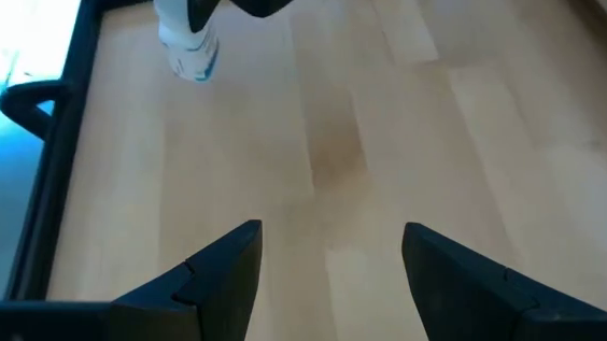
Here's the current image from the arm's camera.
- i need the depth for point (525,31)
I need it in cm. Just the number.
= 34.4
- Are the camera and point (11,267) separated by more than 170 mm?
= Yes.
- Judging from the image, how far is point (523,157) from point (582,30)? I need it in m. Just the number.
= 0.158
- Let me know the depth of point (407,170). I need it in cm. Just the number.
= 29.6
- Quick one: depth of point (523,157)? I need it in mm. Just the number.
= 286
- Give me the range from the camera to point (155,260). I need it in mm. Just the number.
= 292
